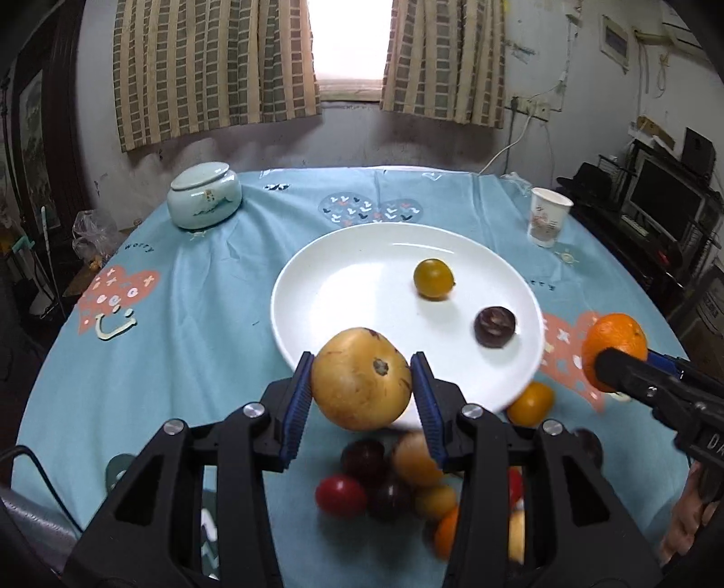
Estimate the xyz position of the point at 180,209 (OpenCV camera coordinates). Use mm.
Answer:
(-291, -124, 365)

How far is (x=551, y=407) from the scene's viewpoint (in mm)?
169

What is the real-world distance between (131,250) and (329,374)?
1.478 ft

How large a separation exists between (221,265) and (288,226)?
0.12 meters

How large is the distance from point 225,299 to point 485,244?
347 millimetres

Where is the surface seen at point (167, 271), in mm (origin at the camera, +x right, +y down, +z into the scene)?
(-266, -20, 312)

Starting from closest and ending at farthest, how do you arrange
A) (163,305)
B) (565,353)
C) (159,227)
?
1. (565,353)
2. (163,305)
3. (159,227)

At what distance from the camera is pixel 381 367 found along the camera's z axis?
10.7cm

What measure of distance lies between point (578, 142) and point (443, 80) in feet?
2.68

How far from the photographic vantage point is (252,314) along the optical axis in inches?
10.48

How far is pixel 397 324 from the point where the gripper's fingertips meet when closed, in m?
0.13

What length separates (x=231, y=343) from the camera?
0.23 meters

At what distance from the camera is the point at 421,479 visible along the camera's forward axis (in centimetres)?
13.6

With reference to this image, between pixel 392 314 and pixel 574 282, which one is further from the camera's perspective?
pixel 574 282

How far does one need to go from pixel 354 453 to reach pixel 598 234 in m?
1.22

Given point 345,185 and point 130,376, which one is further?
point 345,185

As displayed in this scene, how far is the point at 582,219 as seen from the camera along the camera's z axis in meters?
0.91

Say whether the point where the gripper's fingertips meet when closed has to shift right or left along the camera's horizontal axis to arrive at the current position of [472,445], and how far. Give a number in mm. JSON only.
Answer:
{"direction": "right", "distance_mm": 32}

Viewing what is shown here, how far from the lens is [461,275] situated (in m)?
0.31

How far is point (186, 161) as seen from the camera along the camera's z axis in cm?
90.2

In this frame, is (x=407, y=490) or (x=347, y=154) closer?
(x=407, y=490)

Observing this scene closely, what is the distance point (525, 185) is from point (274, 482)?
0.74 meters

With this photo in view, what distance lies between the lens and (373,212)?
1.422ft

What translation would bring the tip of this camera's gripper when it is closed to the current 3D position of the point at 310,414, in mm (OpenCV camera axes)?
(-39, 62, 62)

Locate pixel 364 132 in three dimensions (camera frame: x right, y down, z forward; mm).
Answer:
(8, -580, 938)

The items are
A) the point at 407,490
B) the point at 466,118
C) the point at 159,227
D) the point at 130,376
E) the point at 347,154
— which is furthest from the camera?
the point at 347,154

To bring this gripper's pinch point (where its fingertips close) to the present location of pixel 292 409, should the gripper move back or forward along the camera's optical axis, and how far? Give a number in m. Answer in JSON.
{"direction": "back", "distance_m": 0.048}
